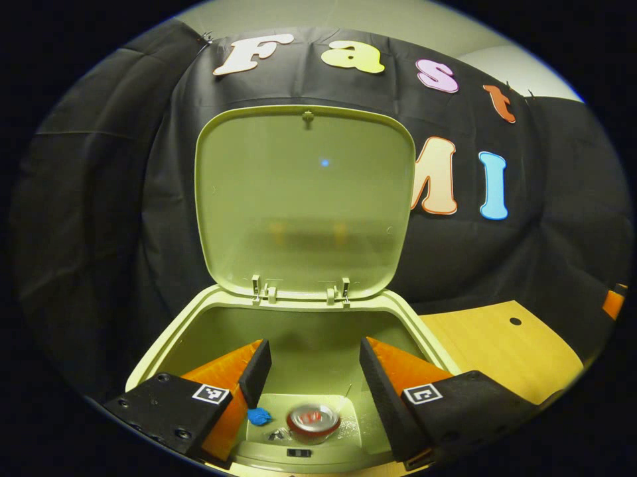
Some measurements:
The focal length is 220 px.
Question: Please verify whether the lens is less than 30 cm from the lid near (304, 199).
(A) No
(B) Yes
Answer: B

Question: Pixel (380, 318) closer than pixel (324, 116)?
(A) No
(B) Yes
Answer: A

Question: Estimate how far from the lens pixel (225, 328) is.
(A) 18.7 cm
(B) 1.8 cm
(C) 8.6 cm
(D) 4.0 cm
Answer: A

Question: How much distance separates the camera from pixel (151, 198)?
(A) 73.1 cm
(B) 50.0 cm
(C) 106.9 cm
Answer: B

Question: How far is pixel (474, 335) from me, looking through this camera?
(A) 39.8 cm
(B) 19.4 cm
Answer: A

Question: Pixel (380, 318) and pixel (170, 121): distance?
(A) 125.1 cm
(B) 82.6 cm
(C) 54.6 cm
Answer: B

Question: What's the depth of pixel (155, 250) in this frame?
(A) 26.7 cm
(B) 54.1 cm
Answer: B

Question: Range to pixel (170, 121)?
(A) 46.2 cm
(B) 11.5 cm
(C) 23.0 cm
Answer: A

